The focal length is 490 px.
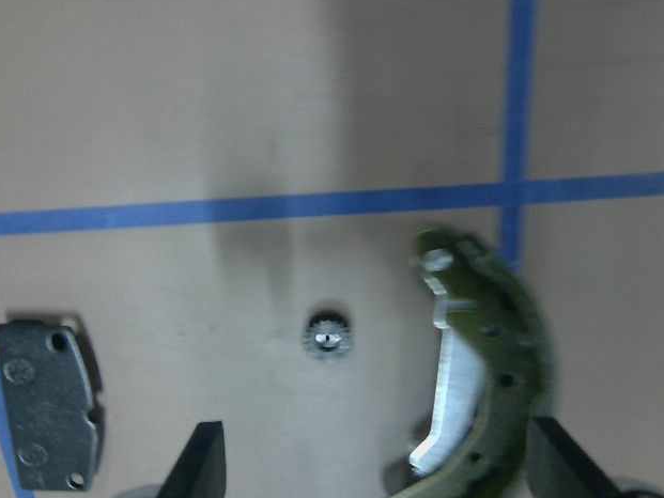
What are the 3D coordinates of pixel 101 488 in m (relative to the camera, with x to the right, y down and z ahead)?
(-0.121, 0.125, 0.258)

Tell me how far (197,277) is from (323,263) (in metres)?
0.058

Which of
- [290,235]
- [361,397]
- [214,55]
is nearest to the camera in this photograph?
[214,55]

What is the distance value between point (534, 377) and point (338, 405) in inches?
3.66

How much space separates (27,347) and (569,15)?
27.5 cm

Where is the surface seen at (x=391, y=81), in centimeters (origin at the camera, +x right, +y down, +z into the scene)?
(2.5, -6.9, 20.4)

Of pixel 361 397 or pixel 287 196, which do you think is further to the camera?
pixel 361 397

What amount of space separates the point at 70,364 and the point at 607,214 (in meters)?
0.254

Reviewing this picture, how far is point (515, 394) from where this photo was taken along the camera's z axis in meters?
0.217

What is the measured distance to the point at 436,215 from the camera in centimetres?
21.9

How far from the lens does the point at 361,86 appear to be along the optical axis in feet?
0.671

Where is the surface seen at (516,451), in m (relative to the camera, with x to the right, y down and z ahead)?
(0.084, 0.092, 0.224)

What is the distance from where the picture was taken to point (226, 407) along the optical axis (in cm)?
24.7

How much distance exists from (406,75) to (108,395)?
0.206 metres

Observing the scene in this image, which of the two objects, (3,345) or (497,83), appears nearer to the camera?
(497,83)

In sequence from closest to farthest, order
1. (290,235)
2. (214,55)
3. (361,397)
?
(214,55), (290,235), (361,397)

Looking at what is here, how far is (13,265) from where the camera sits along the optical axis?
0.741ft

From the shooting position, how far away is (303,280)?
22.8 cm

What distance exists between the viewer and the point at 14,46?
7.86 inches

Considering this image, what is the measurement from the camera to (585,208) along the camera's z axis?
0.219m

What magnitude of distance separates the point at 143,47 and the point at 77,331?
0.133 m

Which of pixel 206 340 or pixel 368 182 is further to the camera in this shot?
pixel 206 340

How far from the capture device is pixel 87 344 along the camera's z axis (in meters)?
0.237
